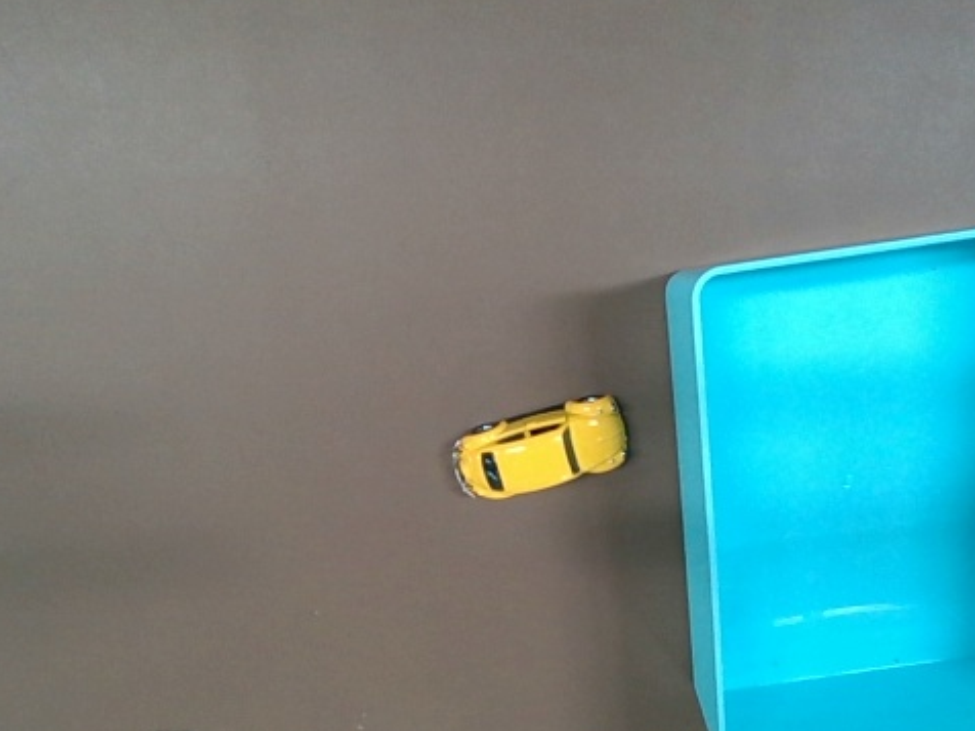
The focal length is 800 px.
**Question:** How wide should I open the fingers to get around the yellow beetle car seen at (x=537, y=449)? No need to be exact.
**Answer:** Around 2 in.

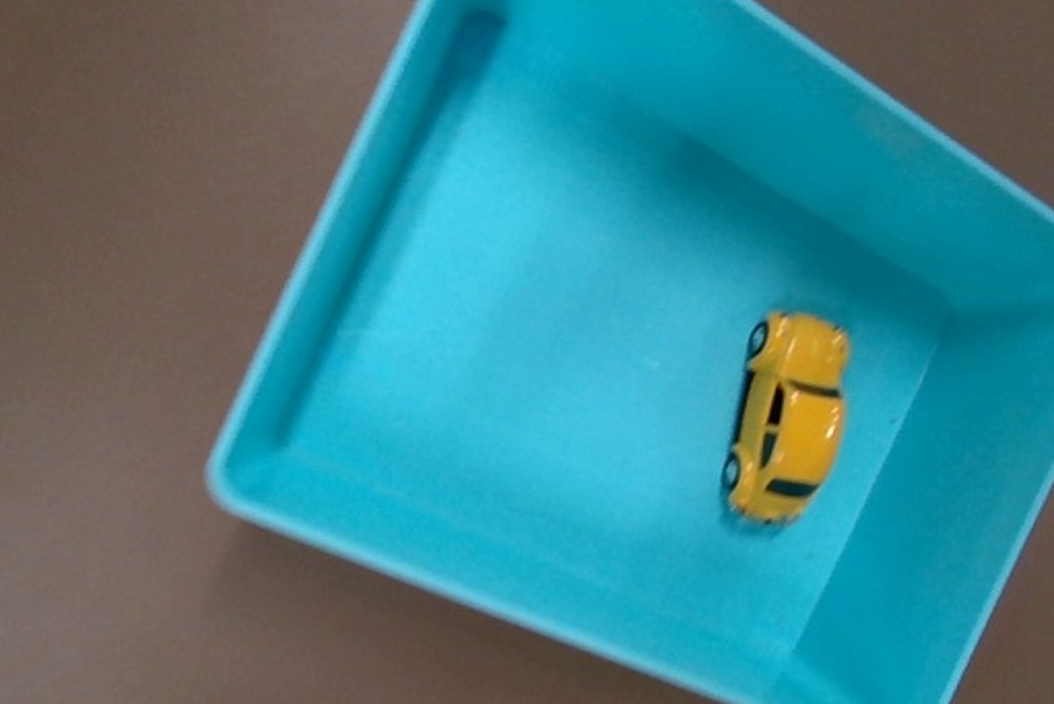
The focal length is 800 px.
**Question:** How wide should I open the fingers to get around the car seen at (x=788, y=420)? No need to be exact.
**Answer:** Around 2 in.

